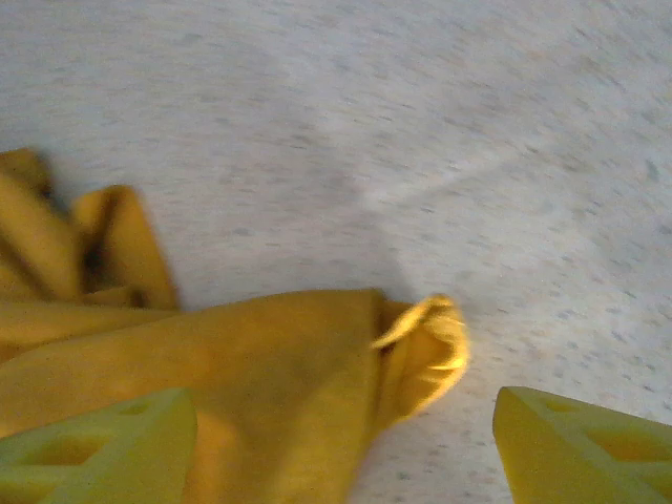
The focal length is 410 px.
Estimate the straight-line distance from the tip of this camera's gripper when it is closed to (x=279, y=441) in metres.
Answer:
0.076

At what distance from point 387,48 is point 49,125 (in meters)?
0.233

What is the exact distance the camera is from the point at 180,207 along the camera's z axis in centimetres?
23.7

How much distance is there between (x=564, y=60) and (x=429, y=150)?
2.78 inches

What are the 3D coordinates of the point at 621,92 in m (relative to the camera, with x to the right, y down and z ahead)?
(0.122, -0.070, 0.175)

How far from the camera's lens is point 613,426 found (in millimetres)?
71

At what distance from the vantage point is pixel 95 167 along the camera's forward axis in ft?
0.855

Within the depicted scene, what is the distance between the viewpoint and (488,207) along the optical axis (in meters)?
0.186

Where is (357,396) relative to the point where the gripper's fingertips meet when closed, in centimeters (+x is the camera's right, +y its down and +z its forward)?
(0.7, 2.3, 7.5)

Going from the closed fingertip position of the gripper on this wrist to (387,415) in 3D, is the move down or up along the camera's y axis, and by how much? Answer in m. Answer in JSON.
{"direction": "down", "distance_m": 0.037}

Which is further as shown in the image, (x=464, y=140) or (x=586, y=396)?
(x=464, y=140)

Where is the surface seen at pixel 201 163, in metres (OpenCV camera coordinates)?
(-0.079, -0.054, 0.236)

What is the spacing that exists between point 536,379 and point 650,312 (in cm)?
5.2

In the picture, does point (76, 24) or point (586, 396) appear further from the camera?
point (76, 24)

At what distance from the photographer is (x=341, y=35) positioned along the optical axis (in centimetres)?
21.9

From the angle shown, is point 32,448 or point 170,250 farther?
point 170,250

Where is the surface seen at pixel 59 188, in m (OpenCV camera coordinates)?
(-0.183, -0.045, 0.268)

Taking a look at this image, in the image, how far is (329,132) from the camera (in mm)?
214

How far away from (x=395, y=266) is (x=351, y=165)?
56 mm

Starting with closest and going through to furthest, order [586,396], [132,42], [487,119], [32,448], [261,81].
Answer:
1. [32,448]
2. [586,396]
3. [487,119]
4. [261,81]
5. [132,42]

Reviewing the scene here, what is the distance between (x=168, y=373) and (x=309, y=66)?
170mm

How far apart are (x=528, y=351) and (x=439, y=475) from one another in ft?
0.219

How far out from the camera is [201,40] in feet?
0.811

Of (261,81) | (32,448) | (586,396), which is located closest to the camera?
(32,448)

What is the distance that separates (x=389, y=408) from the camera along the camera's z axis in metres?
0.183

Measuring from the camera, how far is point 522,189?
0.599 ft

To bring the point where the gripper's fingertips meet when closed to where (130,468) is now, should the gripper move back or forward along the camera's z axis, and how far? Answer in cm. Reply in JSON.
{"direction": "back", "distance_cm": 2.5}
